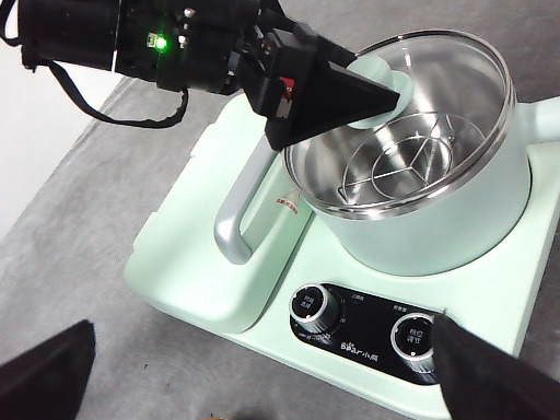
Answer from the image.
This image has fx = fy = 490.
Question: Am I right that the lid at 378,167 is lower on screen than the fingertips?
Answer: no

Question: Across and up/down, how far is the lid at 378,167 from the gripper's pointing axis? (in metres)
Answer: 0.090 m right; 0.031 m down

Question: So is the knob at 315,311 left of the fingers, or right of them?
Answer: right

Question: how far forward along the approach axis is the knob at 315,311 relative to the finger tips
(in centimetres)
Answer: 20.9 cm

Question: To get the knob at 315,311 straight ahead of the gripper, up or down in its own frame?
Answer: down

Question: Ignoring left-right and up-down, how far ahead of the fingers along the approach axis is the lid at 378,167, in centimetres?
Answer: 26.5 cm

